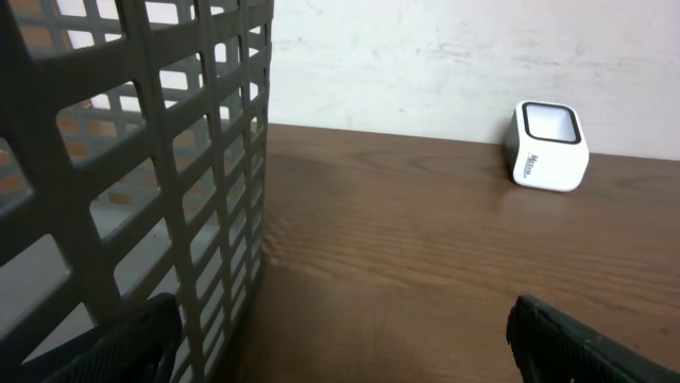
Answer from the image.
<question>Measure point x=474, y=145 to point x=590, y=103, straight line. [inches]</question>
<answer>7 inches.</answer>
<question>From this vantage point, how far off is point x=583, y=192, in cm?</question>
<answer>48 centimetres.</answer>
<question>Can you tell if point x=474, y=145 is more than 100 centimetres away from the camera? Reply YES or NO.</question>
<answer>NO.</answer>
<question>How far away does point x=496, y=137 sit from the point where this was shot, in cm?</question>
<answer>59 centimetres.</answer>
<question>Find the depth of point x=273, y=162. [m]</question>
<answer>0.50 metres.</answer>
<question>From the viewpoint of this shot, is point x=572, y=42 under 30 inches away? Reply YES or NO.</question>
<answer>YES.</answer>
